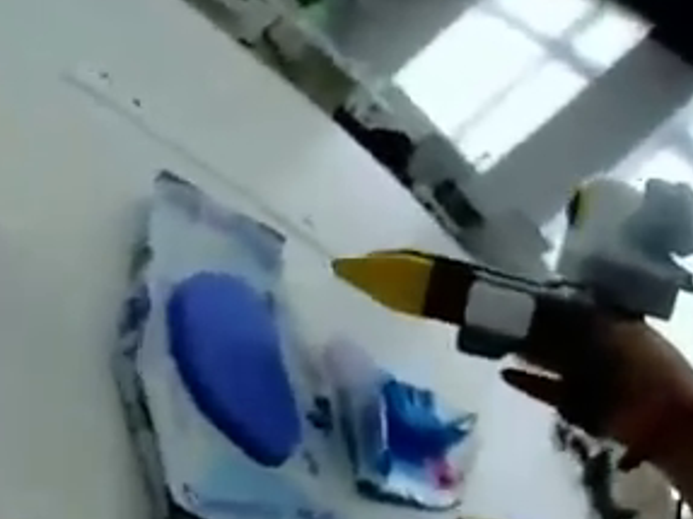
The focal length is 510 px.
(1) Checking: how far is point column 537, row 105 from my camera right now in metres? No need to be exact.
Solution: 3.2 metres or so.
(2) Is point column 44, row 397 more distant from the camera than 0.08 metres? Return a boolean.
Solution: true
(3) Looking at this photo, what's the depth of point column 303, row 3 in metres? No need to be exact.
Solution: 3.2 metres or so.
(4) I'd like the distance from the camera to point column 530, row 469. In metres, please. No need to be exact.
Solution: About 0.6 metres from the camera.
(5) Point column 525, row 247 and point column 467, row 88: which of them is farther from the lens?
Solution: The more distant is point column 467, row 88.
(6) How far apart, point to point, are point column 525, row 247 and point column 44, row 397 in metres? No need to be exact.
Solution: It comes to 2.1 metres.
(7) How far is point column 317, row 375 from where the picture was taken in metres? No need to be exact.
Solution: I'd estimate 0.3 metres.
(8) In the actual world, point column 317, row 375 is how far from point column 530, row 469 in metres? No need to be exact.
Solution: Estimated: 0.4 metres.
